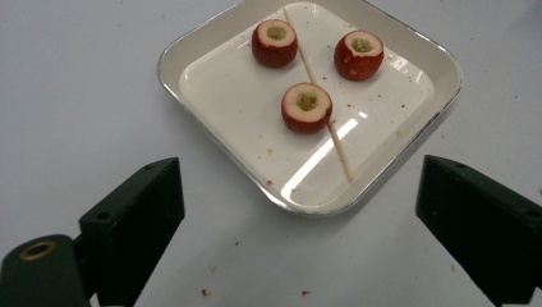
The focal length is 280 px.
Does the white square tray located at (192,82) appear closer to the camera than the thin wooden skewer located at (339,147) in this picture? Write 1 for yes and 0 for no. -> 0
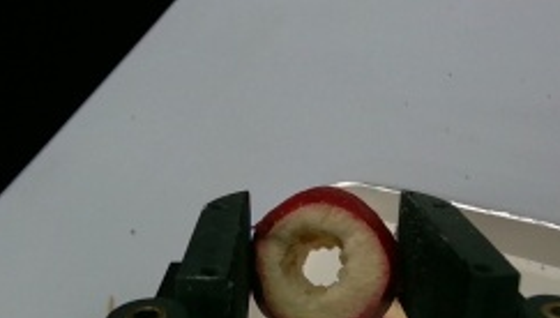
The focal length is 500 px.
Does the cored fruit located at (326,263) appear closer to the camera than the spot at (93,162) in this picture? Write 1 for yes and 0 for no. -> 1
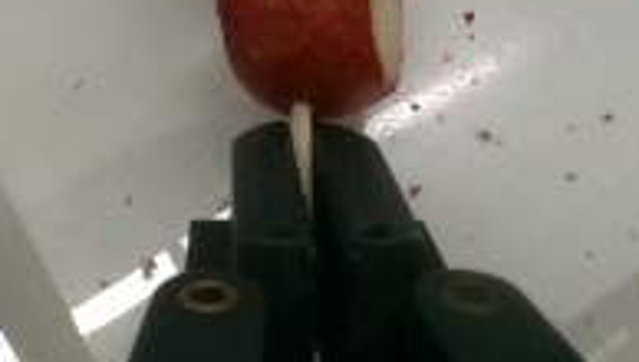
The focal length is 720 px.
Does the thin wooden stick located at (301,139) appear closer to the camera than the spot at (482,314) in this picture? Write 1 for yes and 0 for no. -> 0
